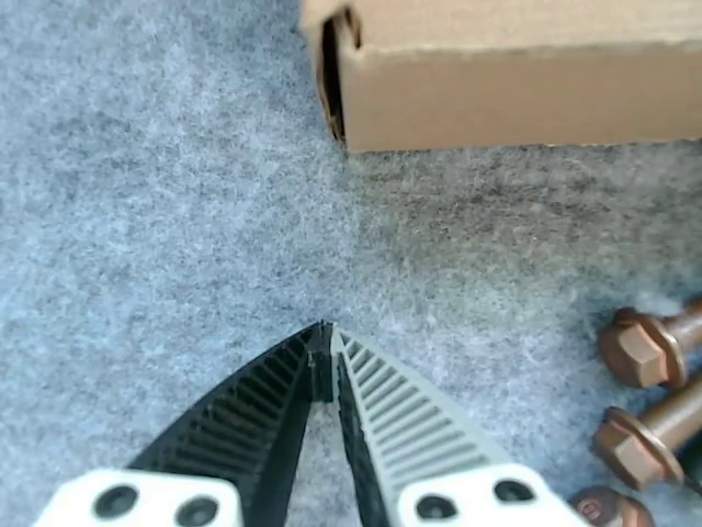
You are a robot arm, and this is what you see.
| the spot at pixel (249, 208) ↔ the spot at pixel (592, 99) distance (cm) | 7.8 |
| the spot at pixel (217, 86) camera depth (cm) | 12.4 |
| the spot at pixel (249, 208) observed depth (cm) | 12.3 |
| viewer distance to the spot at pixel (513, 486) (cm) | 7.4 |
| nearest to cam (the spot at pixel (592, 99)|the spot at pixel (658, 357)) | spot at pixel (592, 99) |
